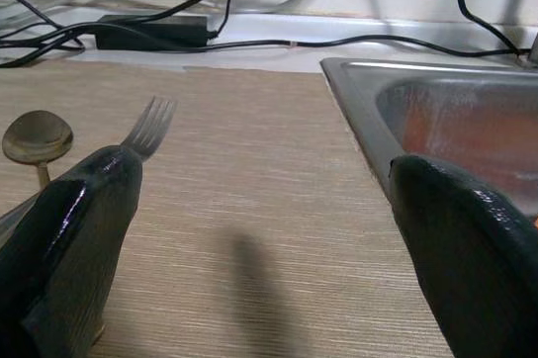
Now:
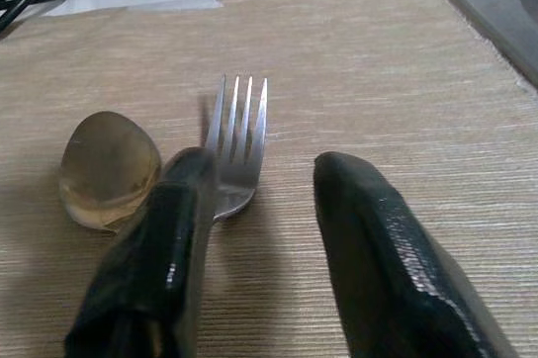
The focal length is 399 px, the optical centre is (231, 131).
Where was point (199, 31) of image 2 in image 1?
[165, 81]
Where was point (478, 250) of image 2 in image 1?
[279, 186]
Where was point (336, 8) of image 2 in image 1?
[259, 83]
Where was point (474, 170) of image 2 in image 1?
[296, 159]
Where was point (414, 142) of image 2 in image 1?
[270, 145]
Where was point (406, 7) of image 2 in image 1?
[303, 89]
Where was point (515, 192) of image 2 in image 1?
[313, 169]
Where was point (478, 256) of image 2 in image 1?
[277, 188]
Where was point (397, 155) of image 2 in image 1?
[257, 149]
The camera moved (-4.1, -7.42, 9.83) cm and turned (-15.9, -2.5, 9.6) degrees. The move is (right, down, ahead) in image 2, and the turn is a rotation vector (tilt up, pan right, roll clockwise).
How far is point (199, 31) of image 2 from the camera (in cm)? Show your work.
Same point in image 1: (165, 81)
Lens distortion: small
With the camera's turn undone = (165, 81) rotated by (15.9, 2.5, -9.6) degrees = (161, -26)
Disparity in y = -26 - 31 = -57 px
Pixels from centre = -26 - 131 = -157 px
Depth = (focal length × move down - pixels from centre × move ahead) / disparity = (399 × (-7.42) - (-157) × 9.83) / (-57) = (-2960.58 - (-1543.31)) / (-57) = -1417.27 / (-57) = 24.9 cm
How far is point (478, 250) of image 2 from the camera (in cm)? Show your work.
Same point in image 1: (279, 186)
Lens distortion: small
With the camera's turn undone = (279, 186) rotated by (15.9, 2.5, -9.6) degrees = (296, 65)
Disparity in y = 65 - 250 = -185 px
Pixels from centre = 65 - 131 = -66 px
Depth = (focal length × move down - pixels from centre × move ahead) / disparity = (399 × (-7.42) - (-66) × 9.83) / (-185) = (-2960.58 - (-648.78)) / (-185) = -2311.8 / (-185) = 12.5 cm
